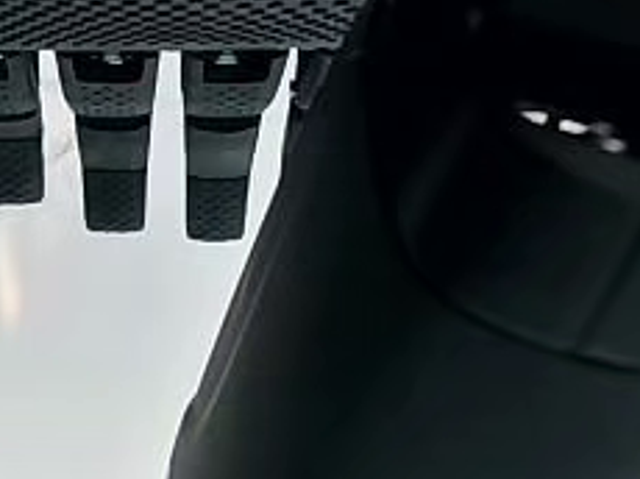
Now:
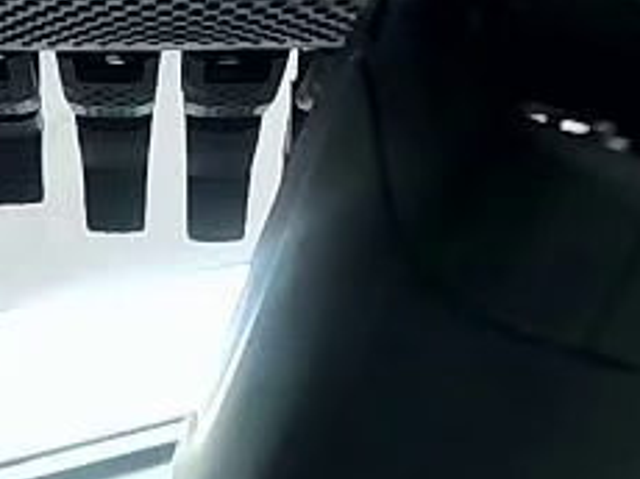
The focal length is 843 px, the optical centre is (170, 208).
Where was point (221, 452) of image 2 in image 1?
on the gripper
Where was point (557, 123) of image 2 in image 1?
on the gripper
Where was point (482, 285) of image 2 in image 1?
on the gripper
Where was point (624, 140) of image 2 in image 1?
on the gripper
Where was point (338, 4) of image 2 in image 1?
on the gripper
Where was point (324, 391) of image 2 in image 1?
on the gripper
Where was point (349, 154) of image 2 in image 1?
on the gripper
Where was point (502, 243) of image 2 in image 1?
on the gripper
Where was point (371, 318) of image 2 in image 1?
on the gripper
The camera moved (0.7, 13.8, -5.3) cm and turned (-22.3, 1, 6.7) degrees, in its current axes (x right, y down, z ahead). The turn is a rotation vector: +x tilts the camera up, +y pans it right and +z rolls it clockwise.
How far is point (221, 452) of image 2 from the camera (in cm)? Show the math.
Same point in image 1: it moves with the camera, so can't triangulate
Depth ≈ 7.0 cm
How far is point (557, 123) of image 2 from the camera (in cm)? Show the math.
Same point in image 1: it moves with the camera, so can't triangulate
Depth ≈ 5.3 cm
